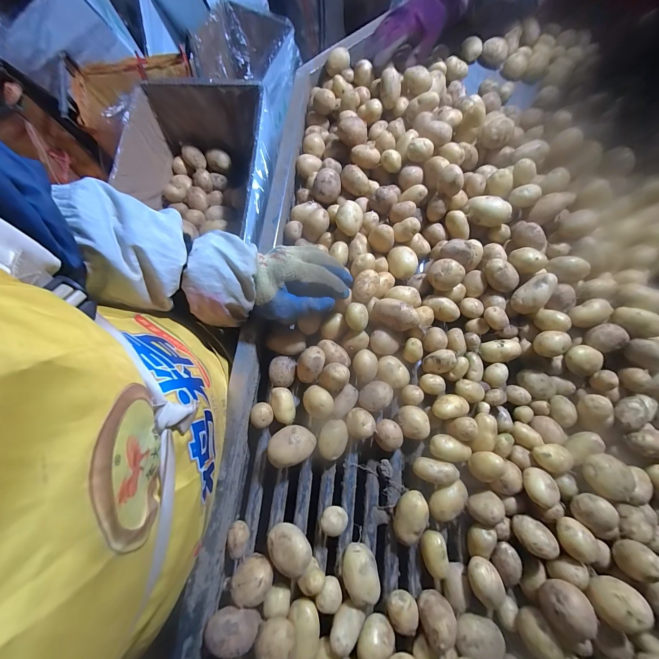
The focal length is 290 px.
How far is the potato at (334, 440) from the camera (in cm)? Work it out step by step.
Opposite edges: (332, 419), (332, 461)
Real size ≈ 5.7 cm
Apparent size = 461 - 419 = 42 px
Depth = focal length × real size / apparent size = 290 × 5.7 / 42 = 39.4 cm
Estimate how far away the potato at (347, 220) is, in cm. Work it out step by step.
Opposite edges: (349, 200), (349, 237)
Real size ≈ 5.9 cm
Apparent size = 237 - 200 = 37 px
Depth = focal length × real size / apparent size = 290 × 5.9 / 37 = 46.2 cm
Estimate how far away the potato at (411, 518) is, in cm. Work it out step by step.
Opposite edges: (410, 490), (410, 546)
Real size ≈ 7.1 cm
Apparent size = 546 - 490 = 56 px
Depth = focal length × real size / apparent size = 290 × 7.1 / 56 = 36.8 cm
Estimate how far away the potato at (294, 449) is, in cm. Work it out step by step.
Opposite edges: (267, 446), (315, 446)
Real size ≈ 6.4 cm
Apparent size = 315 - 267 = 48 px
Depth = focal length × real size / apparent size = 290 × 6.4 / 48 = 38.7 cm
